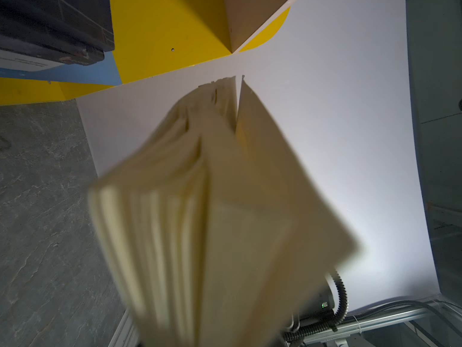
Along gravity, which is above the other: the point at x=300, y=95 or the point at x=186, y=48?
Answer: the point at x=300, y=95
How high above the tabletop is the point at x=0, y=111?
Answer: approx. 0.0cm
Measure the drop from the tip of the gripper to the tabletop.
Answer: approx. 28.1cm
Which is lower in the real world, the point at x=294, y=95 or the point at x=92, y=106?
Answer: the point at x=92, y=106
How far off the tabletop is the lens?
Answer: approx. 29.6cm
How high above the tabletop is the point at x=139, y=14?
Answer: approx. 22.1cm
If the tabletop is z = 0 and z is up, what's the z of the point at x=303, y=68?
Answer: approx. 61.2cm
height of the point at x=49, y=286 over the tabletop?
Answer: approx. 0.0cm
